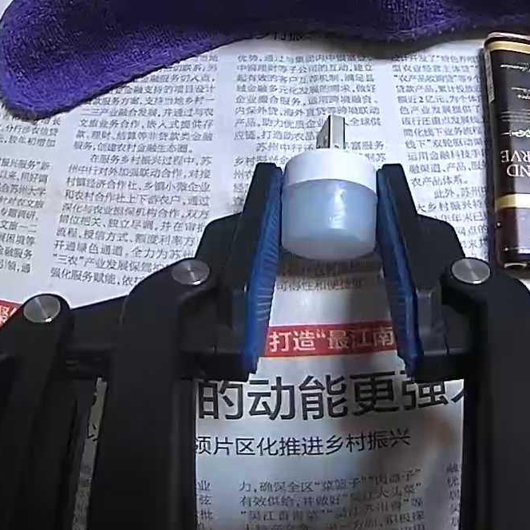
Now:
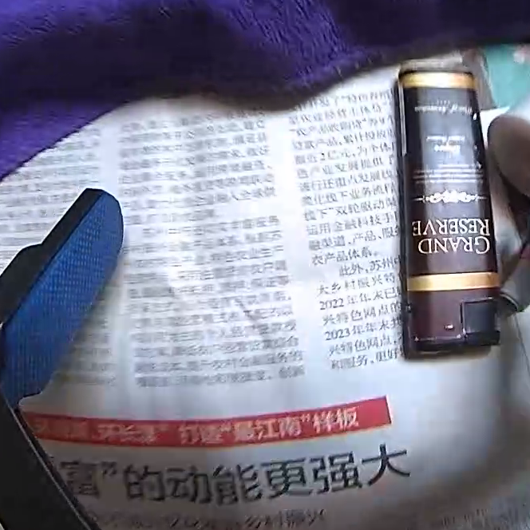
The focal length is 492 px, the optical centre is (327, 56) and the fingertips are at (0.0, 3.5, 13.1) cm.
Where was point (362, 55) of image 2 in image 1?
[458, 20]
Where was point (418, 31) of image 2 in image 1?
[503, 8]
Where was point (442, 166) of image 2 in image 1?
[524, 110]
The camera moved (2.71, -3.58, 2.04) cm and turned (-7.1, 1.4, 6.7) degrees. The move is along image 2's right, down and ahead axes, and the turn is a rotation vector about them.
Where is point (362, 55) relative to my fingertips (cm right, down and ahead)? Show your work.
In image 1: (458, 20)
Lens distortion: small
Without the rotation = (458, 20) rotated by (7.1, -1.4, -6.7) degrees = (439, -56)
Disparity in y = -56 - 55 = -111 px
Pixels from centre = -56 - 56 = -112 px
Depth = (focal length * move down - pixels from centre * move ahead) / disparity = (492 * (-3.58) - (-112) * 2.04) / (-111) = (-1761.36 - (-228.48)) / (-111) = -1532.88 / (-111) = 13.8 cm
Right of the camera = (x - centre x) * depth / focal length = (362 - 327) * 13.8 / 492 = 1.0 cm
Down from the camera = (y - centre y) * depth / focal length = (55 - 56) * 13.8 / 492 = 0.0 cm
From the fingertips = (right, down, depth) - fingertips = (1.0, 0.0, 13.8) - (0.0, 3.5, 13.1) = (1.0, -3.5, 0.7) cm
Is that point where the fingertips would close? no
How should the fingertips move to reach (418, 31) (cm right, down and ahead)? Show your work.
In image 1: (503, 8)
Lens distortion: small
Without the rotation = (503, 8) rotated by (7.1, -1.4, -6.7) degrees = (483, -74)
Disparity in y = -74 - 31 = -105 px
Pixels from centre = -74 - 56 = -130 px
Depth = (focal length * move down - pixels from centre * move ahead) / disparity = (492 * (-3.58) - (-130) * 2.04) / (-105) = (-1761.36 - (-265.2)) / (-105) = -1496.16 / (-105) = 14.2 cm
Right of the camera = (x - centre x) * depth / focal length = (418 - 327) * 14.2 / 492 = 2.6 cm
Down from the camera = (y - centre y) * depth / focal length = (31 - 56) * 14.2 / 492 = -0.7 cm
From the fingertips = (right, down, depth) - fingertips = (2.6, -0.7, 14.2) - (0.0, 3.5, 13.1) = (2.6, -4.2, 1.1) cm
Is that point where the fingertips would close? no
